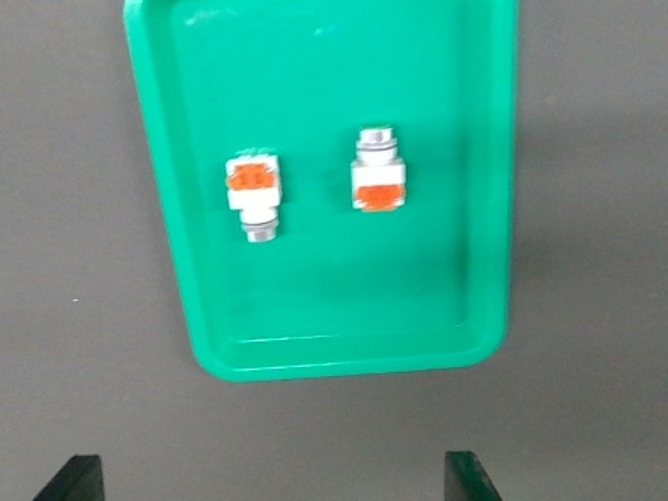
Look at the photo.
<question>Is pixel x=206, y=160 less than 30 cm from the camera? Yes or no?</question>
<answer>no</answer>
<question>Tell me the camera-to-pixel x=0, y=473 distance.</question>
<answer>58.5 cm</answer>
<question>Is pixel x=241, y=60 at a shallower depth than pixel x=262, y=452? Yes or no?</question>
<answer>yes</answer>
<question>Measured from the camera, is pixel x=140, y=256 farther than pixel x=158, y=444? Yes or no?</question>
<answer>no</answer>
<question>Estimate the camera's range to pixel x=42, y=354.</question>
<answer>53.1 cm</answer>
